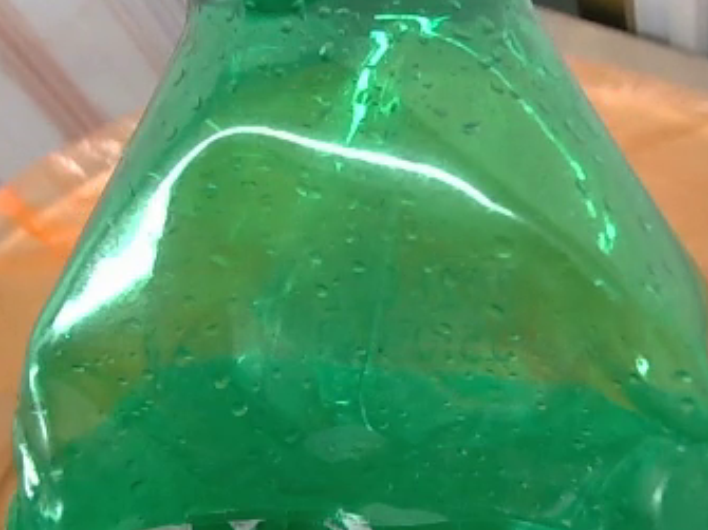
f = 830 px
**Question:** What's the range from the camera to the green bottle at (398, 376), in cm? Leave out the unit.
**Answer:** 6.3

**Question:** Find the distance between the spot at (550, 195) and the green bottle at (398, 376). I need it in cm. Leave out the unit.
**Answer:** 2.1

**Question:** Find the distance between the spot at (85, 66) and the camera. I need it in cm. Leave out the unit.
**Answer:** 62.4

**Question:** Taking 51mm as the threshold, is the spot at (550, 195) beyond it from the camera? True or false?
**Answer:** True.

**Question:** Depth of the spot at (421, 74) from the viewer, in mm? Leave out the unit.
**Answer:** 77

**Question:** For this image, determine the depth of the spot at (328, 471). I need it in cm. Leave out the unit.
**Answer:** 6.0

